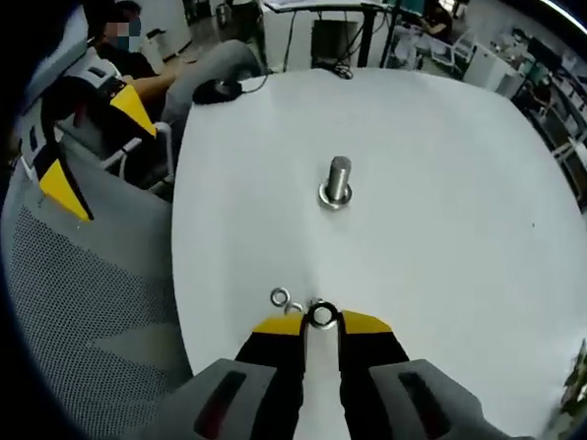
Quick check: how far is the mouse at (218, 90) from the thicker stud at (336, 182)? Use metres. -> 0.320 metres.
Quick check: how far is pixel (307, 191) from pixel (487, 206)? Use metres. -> 0.286 metres.
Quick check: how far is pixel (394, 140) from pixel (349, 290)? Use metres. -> 0.235 metres.
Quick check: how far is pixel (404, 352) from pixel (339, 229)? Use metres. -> 0.168 metres.
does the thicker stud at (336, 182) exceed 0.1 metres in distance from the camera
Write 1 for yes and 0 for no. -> 1
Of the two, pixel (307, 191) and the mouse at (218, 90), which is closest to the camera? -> Pixel (307, 191).
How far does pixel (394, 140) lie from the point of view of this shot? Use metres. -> 0.278 metres.
